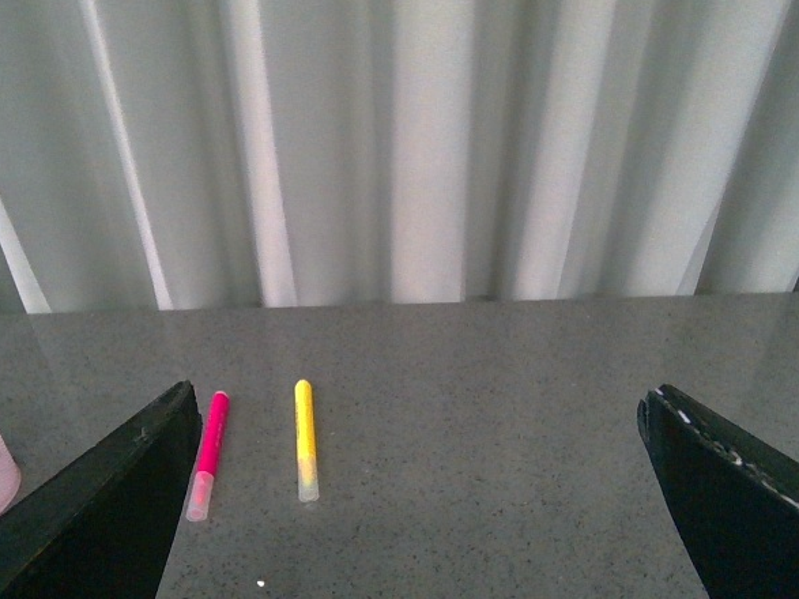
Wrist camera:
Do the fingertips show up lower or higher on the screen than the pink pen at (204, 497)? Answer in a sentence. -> In the picture, the fingertips appear higher than the pink pen at (204, 497).
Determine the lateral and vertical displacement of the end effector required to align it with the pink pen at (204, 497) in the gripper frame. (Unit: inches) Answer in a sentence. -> The in-plane displacement from the gripper axis to the pink pen at (204, 497) amounts to 5.3 inches to the left and 11.2 inches down.
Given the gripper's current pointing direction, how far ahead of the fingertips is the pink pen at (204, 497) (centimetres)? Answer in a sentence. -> The fingertips would draw level with the pink pen at (204, 497) after a forward move of 20.0 centimetres.
